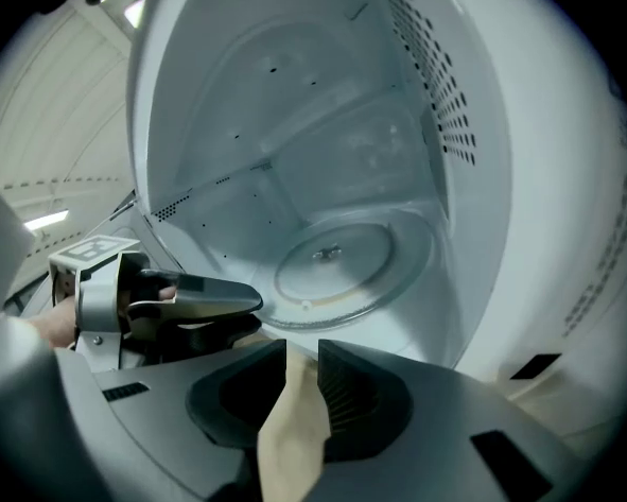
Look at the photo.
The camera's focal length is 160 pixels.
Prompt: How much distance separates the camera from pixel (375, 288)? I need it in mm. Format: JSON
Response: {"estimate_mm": 149}

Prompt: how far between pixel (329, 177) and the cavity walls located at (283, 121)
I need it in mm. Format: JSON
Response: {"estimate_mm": 135}

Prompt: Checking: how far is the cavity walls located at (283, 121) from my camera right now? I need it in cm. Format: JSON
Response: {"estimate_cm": 20.0}

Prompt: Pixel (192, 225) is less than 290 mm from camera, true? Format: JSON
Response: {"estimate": true}

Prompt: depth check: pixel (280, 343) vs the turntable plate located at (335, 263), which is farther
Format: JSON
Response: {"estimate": "turntable plate located at (335, 263)"}

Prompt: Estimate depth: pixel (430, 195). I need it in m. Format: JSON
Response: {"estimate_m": 0.219}

